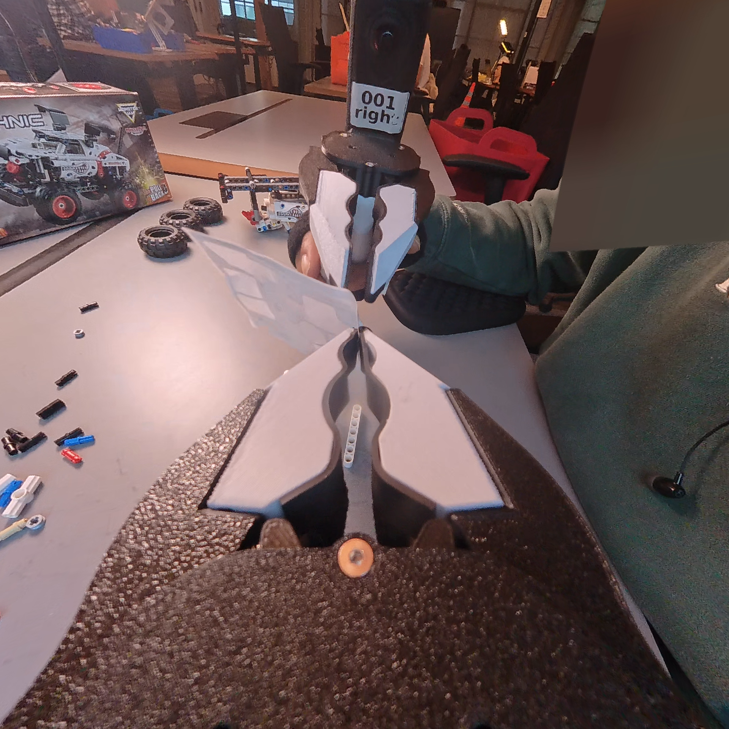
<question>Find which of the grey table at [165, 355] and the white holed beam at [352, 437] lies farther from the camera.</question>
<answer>the grey table</answer>
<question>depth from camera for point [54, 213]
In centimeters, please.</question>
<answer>about 41.1 cm</answer>
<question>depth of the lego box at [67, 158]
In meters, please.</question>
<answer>about 0.399 m</answer>
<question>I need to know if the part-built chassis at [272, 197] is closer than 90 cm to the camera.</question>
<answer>yes</answer>
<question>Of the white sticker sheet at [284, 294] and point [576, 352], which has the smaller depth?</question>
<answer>the white sticker sheet at [284, 294]</answer>
